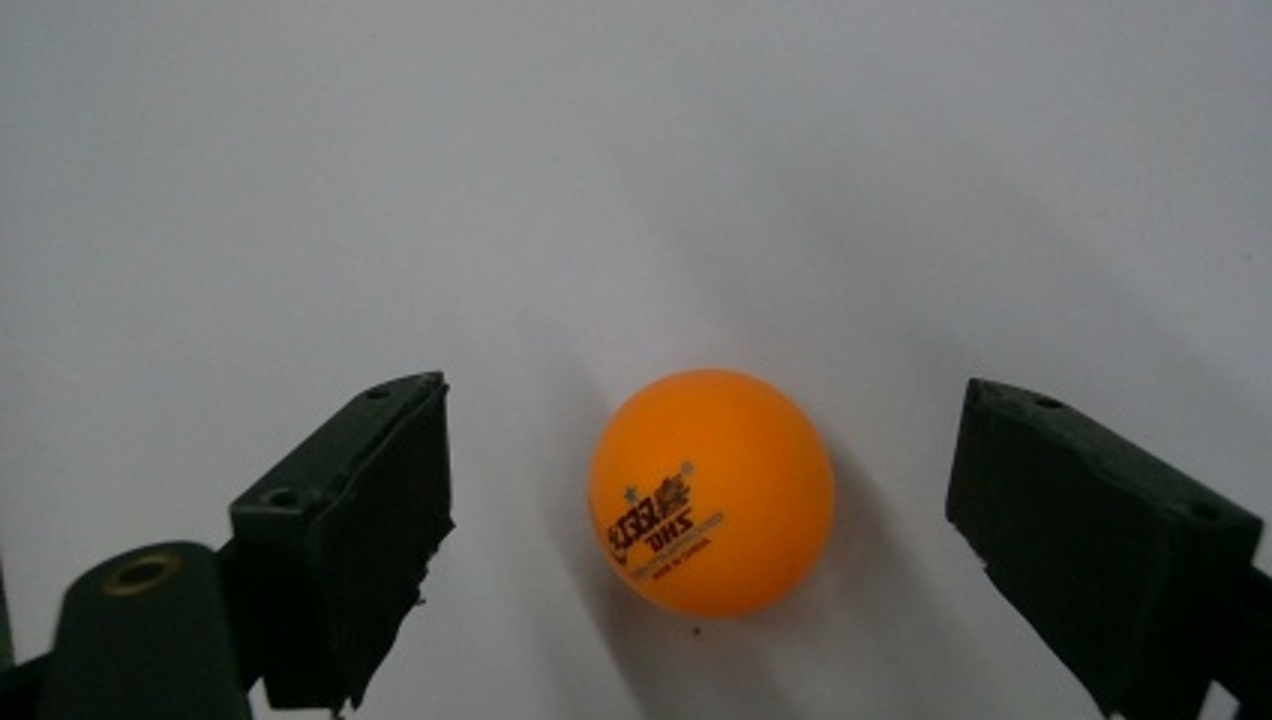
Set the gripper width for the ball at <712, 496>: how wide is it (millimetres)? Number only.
39

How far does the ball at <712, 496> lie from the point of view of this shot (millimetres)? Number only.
95

